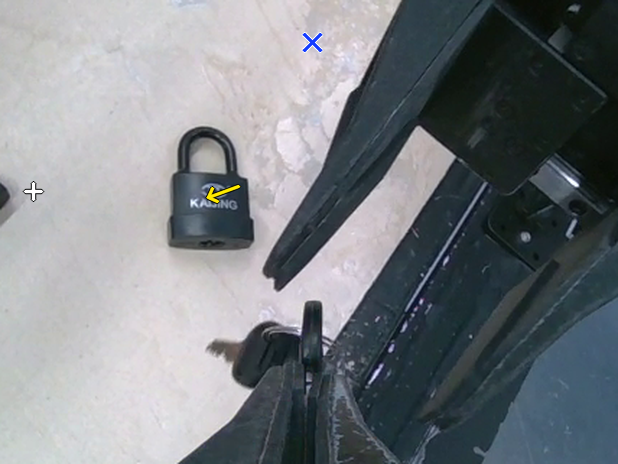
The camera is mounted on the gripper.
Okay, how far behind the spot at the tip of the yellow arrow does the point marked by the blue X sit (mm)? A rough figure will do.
From the viewpoint, the point marked by the blue X is farther than the spot at the tip of the yellow arrow by approximately 95 mm.
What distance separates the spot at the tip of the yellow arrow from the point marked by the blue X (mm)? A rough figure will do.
The Euclidean distance from the spot at the tip of the yellow arrow to the point marked by the blue X measures 178 mm.
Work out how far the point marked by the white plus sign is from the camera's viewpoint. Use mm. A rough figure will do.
In camera coordinates, the point marked by the white plus sign has a depth of 418 mm.
